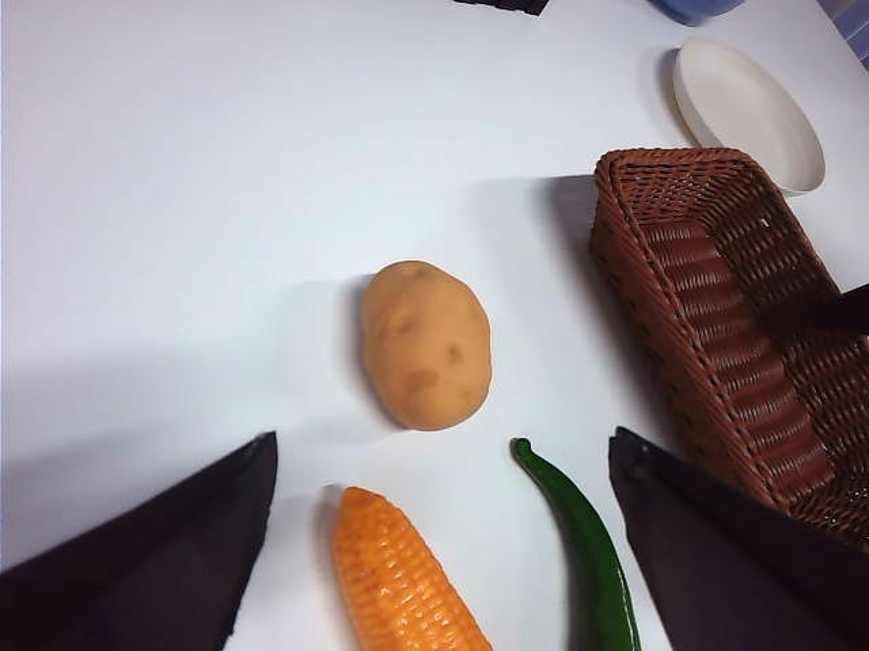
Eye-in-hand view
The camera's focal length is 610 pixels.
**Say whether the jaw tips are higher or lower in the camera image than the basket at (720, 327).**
lower

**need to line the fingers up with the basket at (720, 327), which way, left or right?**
right

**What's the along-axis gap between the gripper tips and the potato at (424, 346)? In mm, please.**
154

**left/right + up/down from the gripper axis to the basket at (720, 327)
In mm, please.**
right 205 / down 90

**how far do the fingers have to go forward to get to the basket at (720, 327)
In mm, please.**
316

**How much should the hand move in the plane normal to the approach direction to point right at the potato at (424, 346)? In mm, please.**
left 10 / down 39

